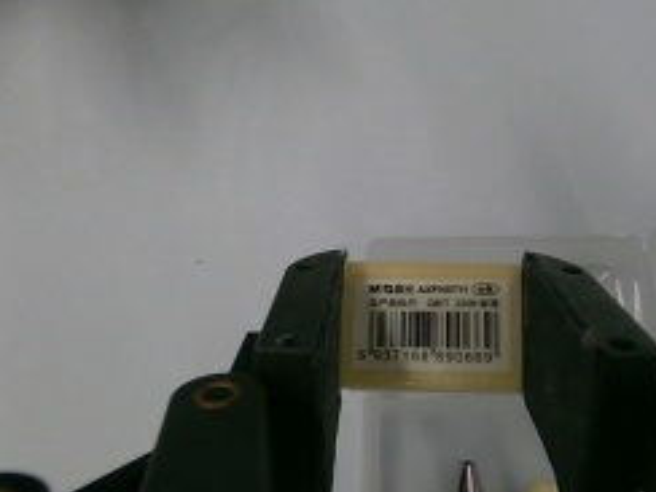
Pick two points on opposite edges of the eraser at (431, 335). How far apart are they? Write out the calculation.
Actual span ≈ 1.8 cm
Edges: (431, 264), (431, 388)
Span in the image = 388 − 264 = 124 px
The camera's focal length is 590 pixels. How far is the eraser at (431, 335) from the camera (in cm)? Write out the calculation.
Distance = focal length × actual span / span in the image = 590 × 1.8 / 124 = 8.6 cm
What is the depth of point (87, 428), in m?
0.168
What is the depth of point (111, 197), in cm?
19.1
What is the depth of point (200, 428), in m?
0.060
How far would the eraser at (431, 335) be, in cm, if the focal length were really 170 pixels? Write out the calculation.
Distance = focal length × actual span / span in the image = 170 × 1.8 / 124 = 2.5 cm
